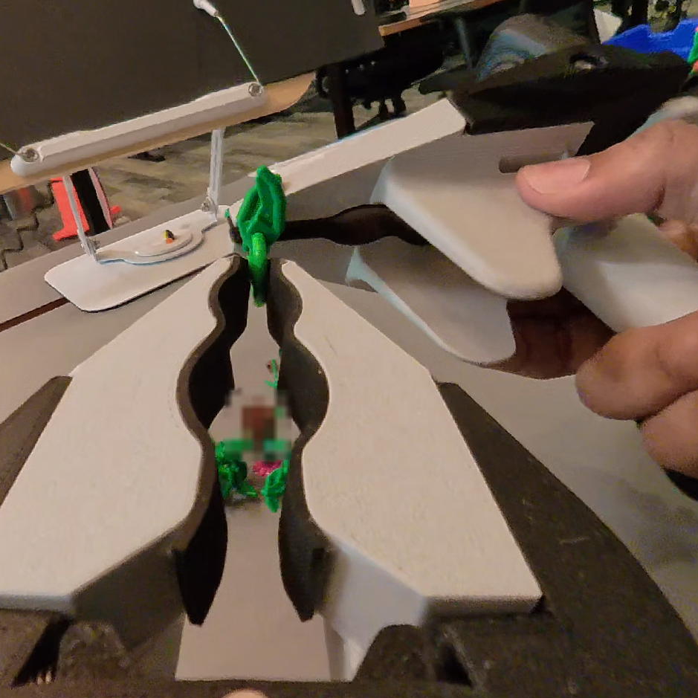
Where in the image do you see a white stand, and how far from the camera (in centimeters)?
(140, 128), 43.9 centimeters

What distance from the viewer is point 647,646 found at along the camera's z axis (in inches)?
2.66

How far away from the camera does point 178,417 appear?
8.5 cm

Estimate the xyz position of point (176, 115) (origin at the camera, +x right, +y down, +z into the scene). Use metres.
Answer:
(-0.144, -0.190, 0.452)

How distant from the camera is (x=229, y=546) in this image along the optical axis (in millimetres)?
260

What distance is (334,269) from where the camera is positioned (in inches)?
6.92

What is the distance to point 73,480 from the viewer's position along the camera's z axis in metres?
0.073

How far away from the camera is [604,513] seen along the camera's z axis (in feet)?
0.849

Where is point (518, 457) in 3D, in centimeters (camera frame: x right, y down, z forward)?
(2.1, 1.4, 8.7)

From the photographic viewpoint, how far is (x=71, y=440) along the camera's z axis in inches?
3.10

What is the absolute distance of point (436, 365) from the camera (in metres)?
0.359
